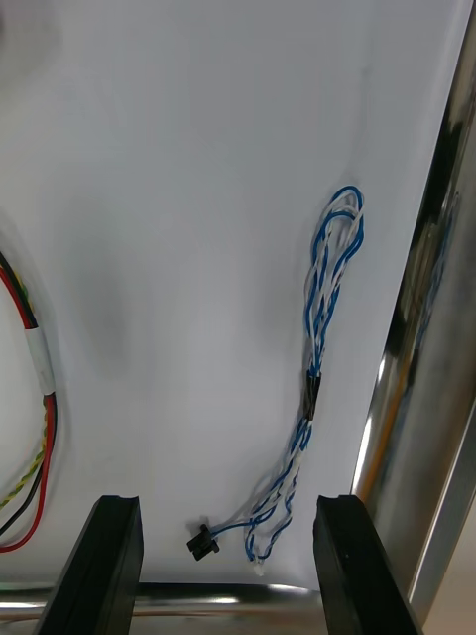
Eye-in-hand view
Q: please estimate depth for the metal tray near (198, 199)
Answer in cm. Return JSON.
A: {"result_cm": 11.2}
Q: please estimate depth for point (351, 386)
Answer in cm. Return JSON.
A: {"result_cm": 14.0}
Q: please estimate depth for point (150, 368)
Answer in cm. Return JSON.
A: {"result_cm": 13.1}
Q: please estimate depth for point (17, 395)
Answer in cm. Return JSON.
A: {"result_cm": 13.1}
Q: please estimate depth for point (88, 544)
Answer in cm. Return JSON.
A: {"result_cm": 8.5}
